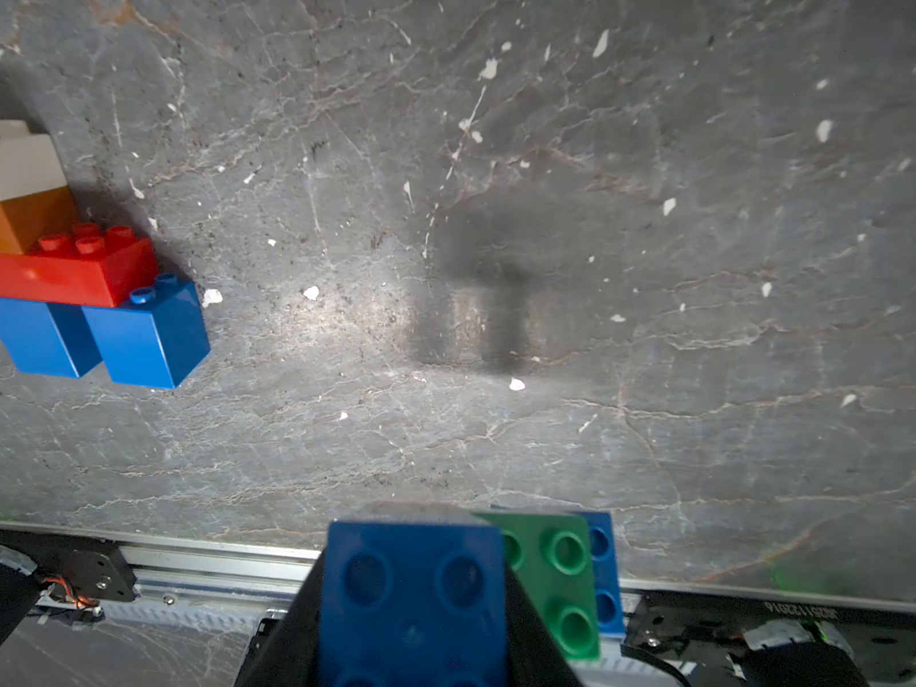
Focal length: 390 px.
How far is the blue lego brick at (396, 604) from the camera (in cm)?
6.9
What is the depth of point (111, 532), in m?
0.305
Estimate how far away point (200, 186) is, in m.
0.166
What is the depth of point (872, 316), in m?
0.166
